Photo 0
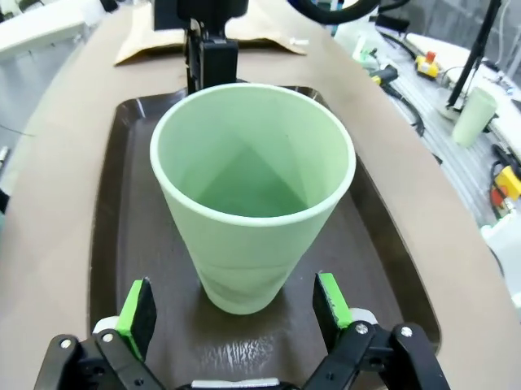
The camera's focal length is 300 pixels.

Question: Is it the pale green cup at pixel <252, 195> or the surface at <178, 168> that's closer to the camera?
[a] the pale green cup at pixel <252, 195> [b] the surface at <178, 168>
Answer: [b]

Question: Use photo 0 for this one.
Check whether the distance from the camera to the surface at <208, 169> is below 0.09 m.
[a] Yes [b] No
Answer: [b]

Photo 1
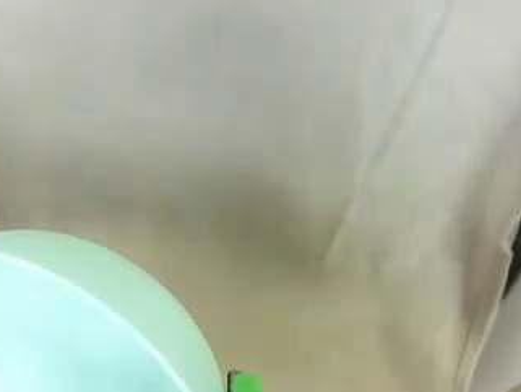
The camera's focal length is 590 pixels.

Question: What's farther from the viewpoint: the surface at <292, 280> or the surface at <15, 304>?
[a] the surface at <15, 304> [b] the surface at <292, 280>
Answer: [b]

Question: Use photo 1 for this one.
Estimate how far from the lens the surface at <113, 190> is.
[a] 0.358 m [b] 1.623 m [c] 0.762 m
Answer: [a]

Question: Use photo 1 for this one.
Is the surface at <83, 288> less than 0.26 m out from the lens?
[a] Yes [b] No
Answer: [a]

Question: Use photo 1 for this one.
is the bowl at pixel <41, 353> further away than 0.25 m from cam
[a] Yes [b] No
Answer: [b]

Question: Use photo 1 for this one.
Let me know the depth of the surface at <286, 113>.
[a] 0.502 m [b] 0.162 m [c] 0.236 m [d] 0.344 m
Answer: [d]

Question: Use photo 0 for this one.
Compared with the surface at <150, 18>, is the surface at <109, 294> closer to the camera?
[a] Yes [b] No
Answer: [a]

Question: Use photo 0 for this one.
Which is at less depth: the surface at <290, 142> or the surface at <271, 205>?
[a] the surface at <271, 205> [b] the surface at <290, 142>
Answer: [b]

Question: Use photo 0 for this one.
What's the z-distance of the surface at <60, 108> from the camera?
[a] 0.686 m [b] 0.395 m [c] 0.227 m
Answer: [b]

